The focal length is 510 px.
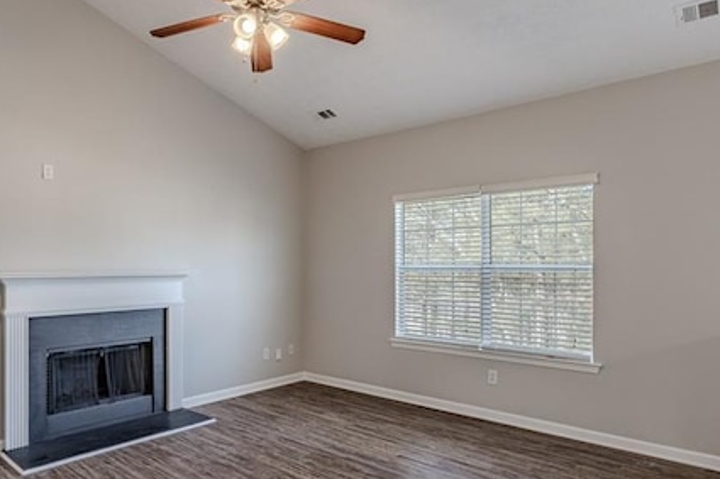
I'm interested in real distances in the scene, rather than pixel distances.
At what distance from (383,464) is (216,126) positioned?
370 centimetres

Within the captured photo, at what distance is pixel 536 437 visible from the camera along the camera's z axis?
14.3 feet

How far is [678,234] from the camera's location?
406cm

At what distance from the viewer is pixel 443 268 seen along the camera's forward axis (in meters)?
5.20

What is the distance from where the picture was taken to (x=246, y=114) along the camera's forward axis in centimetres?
562

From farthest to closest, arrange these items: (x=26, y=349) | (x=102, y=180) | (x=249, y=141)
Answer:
1. (x=249, y=141)
2. (x=102, y=180)
3. (x=26, y=349)

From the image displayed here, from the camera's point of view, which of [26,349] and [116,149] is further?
[116,149]

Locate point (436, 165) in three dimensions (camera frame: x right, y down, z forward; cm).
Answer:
(72, -73, 528)

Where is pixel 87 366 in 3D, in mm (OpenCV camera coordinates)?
(-2363, 1098, 4036)

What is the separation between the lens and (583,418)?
434 cm

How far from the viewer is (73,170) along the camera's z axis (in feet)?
13.3

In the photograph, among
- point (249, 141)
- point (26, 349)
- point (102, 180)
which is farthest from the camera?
point (249, 141)

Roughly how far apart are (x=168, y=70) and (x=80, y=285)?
7.43 ft

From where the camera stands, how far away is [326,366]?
602cm

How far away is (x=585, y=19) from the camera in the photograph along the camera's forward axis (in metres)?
3.73

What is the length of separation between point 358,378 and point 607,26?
395 centimetres

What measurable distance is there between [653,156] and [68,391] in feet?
16.3

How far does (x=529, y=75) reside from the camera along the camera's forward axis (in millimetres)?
4384

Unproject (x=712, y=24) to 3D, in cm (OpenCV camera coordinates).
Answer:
(218, -134, 366)

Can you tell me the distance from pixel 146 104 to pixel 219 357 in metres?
2.65

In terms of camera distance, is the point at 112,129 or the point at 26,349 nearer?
the point at 26,349

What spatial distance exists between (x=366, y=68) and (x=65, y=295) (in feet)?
10.5
